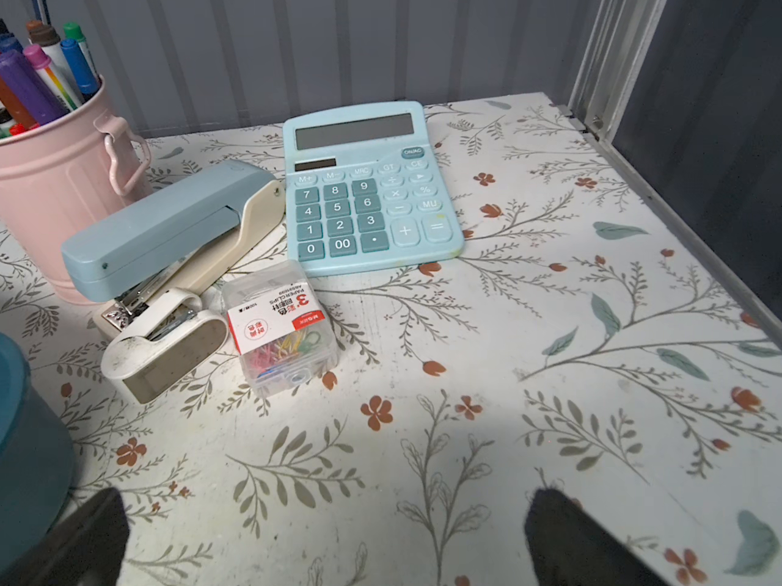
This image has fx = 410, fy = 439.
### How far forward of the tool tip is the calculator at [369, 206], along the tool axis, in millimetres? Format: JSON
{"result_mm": 223}

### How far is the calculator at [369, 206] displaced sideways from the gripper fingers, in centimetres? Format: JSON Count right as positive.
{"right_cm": 2.3}

